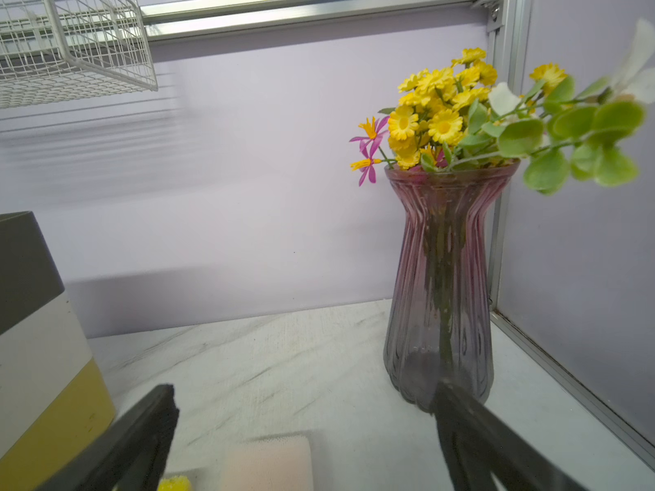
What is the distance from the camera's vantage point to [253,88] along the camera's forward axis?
356 millimetres

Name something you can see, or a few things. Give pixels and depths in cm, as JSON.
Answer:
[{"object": "flower vase", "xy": [441, 297], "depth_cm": 25.4}]

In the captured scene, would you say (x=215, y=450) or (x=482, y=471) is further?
(x=215, y=450)

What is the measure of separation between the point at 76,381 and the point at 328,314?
0.304 m

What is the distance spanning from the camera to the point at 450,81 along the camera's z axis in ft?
0.661

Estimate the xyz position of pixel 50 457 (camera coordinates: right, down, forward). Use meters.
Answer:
(-0.214, 0.153, 0.196)

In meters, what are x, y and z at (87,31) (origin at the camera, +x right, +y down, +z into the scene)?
(-0.279, -0.231, 0.288)

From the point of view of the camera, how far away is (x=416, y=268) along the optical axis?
10.15 inches

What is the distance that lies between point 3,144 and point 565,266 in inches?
28.89

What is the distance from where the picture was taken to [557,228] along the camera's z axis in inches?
13.72

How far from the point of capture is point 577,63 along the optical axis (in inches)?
11.86

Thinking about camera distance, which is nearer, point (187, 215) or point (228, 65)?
point (228, 65)

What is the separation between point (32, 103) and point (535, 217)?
656mm

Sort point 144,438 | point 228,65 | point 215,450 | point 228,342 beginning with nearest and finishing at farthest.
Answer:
point 144,438, point 215,450, point 228,65, point 228,342

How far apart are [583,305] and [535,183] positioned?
0.273m

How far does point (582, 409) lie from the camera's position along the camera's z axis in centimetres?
28.0

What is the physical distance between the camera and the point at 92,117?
34.1 centimetres

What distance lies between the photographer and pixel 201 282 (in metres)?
0.433
